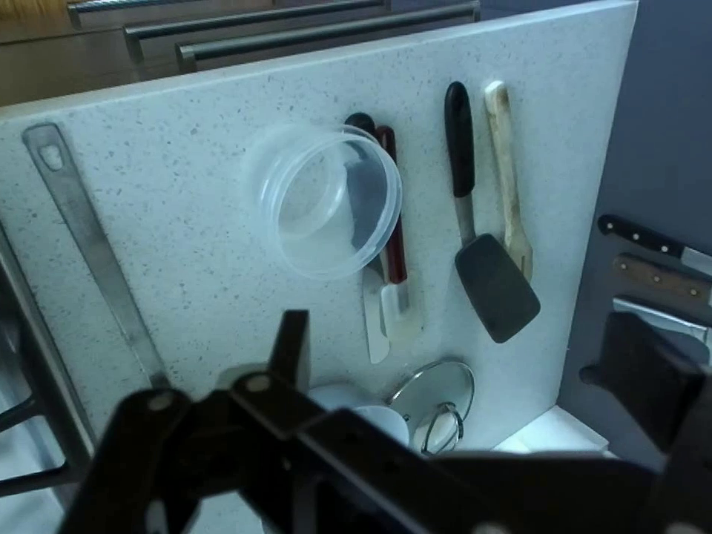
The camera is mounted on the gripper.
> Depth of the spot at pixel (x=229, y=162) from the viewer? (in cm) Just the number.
41
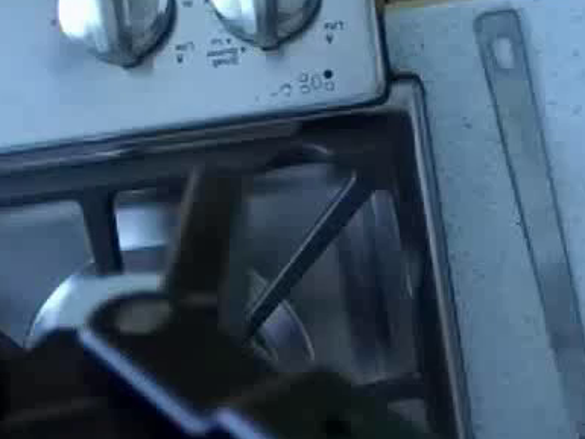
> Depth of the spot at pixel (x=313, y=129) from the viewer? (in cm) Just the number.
51
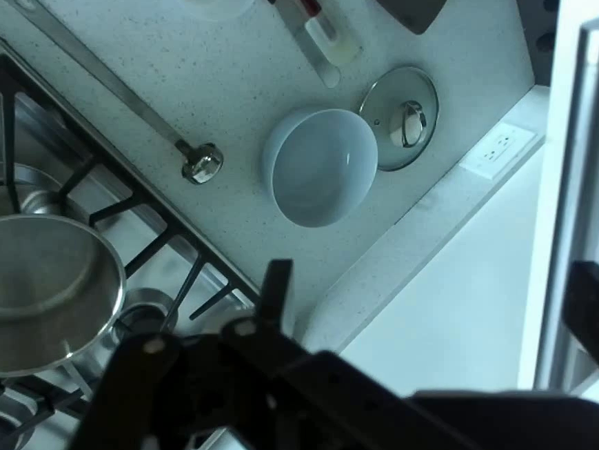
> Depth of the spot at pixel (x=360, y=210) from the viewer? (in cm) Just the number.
87
